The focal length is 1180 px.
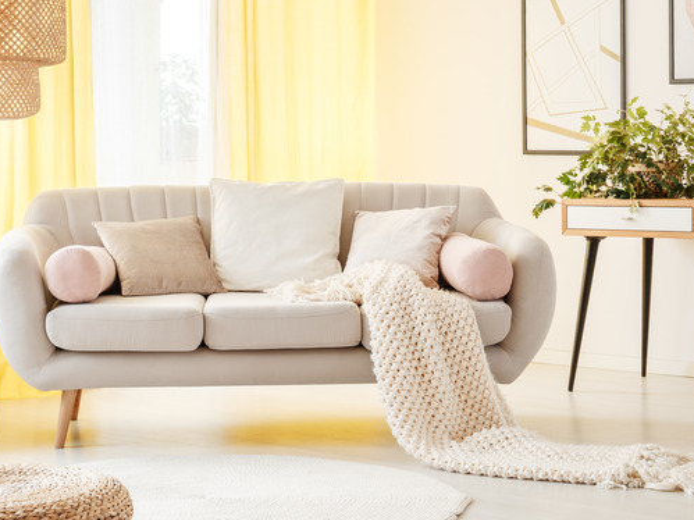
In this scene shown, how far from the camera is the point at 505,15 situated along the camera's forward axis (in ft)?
17.3

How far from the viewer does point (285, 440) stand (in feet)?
12.2

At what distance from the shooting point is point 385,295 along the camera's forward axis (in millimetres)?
3492

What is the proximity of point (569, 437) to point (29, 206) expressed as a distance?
1.92m

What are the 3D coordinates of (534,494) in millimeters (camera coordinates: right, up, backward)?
(476, -594, -2998)

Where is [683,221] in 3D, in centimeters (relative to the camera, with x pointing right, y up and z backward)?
(120, 14, -418)

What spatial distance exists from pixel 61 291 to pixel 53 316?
0.25ft

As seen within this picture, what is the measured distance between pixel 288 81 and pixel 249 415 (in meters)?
1.84

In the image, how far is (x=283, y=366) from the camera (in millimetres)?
3481

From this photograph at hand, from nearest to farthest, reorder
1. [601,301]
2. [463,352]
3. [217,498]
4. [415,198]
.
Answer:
[217,498] → [463,352] → [415,198] → [601,301]

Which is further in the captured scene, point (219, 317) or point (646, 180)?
point (646, 180)

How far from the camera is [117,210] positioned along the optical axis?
13.3 ft

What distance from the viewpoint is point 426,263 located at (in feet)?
12.4

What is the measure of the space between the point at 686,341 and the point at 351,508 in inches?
95.3

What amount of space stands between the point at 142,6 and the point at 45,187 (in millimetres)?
864

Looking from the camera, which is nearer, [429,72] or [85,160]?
[85,160]

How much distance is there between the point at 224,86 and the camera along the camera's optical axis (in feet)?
16.7

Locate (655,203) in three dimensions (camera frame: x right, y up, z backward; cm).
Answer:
(111, 20, -424)

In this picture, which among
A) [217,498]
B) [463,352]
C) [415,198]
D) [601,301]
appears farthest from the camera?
[601,301]

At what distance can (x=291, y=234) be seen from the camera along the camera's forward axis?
399 centimetres

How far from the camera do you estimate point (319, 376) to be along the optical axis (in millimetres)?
3502

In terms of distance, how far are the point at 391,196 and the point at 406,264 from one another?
539 millimetres

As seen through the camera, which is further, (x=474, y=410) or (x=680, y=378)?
(x=680, y=378)
